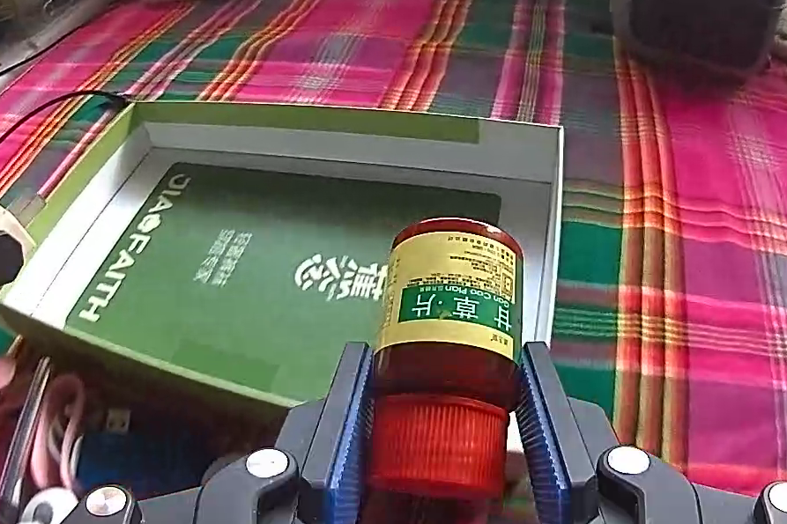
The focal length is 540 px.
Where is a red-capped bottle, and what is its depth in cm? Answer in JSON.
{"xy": [450, 333], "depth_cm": 10.2}
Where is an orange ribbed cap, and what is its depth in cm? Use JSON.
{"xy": [431, 445], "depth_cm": 9.2}
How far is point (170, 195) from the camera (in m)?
0.27
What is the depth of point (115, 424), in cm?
17.0
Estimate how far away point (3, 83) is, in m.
0.40
